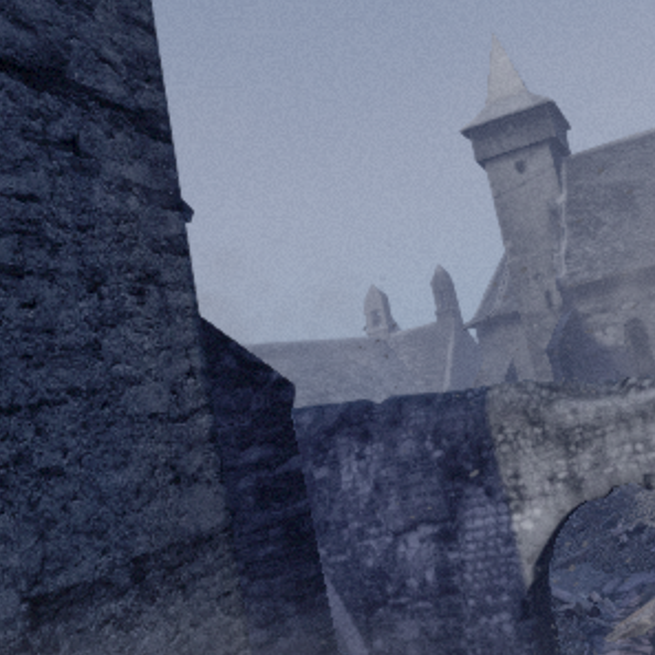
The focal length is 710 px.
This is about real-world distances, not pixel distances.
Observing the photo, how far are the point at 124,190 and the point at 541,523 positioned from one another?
671 centimetres

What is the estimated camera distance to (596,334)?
25636mm

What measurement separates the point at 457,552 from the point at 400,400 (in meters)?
2.04

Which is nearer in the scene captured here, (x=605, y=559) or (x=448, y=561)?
(x=448, y=561)

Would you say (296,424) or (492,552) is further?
(296,424)

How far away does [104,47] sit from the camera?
4183 millimetres

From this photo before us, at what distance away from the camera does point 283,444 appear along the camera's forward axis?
7683 mm

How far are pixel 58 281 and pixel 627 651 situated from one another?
10.7 metres

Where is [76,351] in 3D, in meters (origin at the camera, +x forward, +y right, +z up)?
(3.67, -1.12, -0.07)

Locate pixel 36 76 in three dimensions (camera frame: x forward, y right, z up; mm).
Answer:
(3749, -1422, 1288)

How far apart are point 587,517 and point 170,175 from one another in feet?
55.7

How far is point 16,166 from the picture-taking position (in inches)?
140

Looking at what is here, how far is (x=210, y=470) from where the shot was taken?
4.28m

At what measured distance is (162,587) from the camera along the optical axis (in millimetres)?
3859

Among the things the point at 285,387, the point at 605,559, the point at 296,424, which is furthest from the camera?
the point at 605,559

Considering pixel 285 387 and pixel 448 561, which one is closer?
pixel 285 387

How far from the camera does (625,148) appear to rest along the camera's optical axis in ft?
93.0

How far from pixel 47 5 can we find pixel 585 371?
2469 cm

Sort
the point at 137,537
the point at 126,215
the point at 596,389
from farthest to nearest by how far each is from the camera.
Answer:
the point at 596,389
the point at 126,215
the point at 137,537

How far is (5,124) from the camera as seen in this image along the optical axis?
11.7 feet

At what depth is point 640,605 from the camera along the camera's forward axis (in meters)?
12.2

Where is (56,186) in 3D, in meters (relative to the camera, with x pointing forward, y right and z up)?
(3.74, -1.29, 0.73)

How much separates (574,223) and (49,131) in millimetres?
26605
